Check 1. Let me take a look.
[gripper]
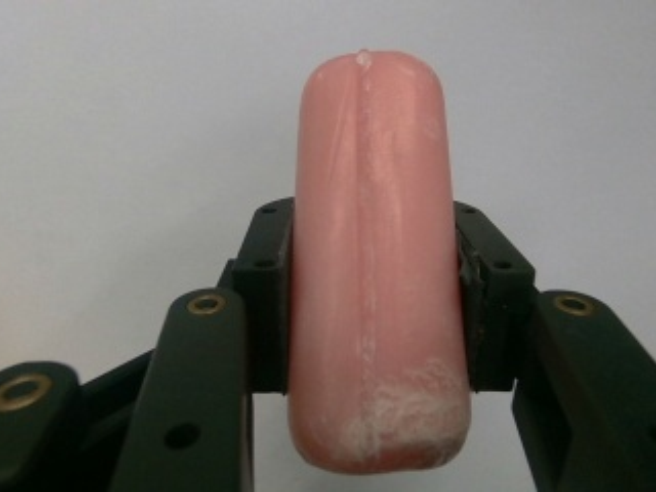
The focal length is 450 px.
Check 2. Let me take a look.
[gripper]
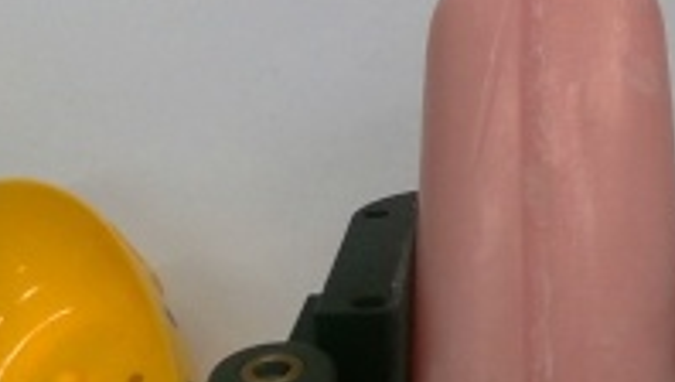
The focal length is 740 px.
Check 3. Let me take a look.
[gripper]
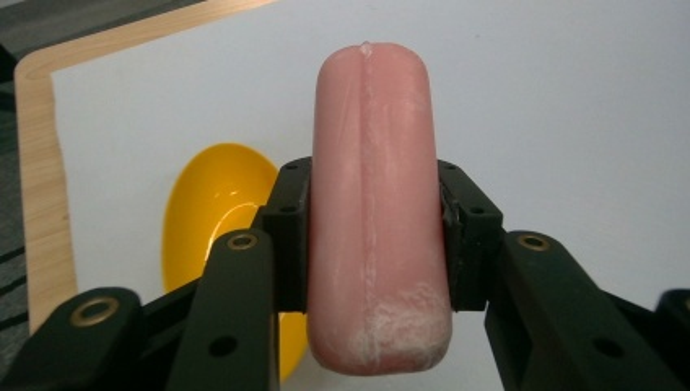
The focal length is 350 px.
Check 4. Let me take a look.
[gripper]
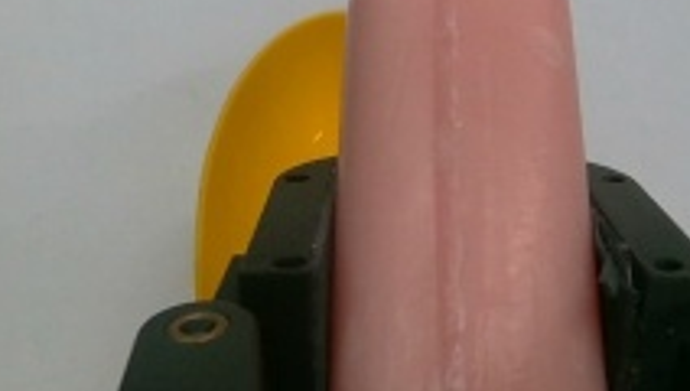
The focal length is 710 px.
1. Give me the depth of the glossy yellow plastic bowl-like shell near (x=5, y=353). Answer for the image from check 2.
About 0.212 m
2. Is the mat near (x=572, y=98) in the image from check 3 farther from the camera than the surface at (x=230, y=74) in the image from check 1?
Yes
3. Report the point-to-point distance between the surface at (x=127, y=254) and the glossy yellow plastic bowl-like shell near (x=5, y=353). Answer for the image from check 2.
About 0.050 m
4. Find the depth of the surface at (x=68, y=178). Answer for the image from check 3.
About 0.258 m
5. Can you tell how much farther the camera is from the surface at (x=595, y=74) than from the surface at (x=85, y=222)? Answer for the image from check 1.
About 0.031 m
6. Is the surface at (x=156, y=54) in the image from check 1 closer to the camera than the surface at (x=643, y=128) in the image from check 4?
No
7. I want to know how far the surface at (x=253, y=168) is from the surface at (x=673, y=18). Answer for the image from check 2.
About 0.171 m
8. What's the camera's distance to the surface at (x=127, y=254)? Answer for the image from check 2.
About 0.192 m
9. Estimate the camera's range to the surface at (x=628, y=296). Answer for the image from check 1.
About 0.189 m
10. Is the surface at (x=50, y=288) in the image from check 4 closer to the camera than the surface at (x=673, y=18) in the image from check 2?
Yes
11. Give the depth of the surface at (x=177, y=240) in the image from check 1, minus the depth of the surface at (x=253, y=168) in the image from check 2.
-0.069 m
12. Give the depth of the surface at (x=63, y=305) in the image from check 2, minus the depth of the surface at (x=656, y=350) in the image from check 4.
0.144 m
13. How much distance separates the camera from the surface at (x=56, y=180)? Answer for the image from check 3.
About 0.278 m
